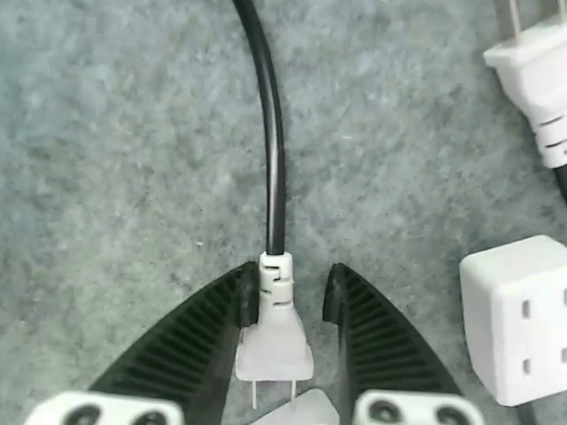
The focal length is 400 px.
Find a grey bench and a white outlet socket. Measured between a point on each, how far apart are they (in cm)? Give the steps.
Grey bench: pixel (106, 134), depth ≈ 10.7 cm
White outlet socket: pixel (514, 319), depth ≈ 11.0 cm
Gap in the image plane ≈ 12.1 cm
Depth gap = 11.0 − 10.7 = 0.3 cm
Straight-line distance = √(gap in the image plane² + depth gap²) = √(12.1² + 0.3²) = 12.1 cm
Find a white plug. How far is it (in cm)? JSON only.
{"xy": [273, 341], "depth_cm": 11.3}
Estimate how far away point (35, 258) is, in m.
0.115
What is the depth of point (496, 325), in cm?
11.1
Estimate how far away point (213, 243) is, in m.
0.118
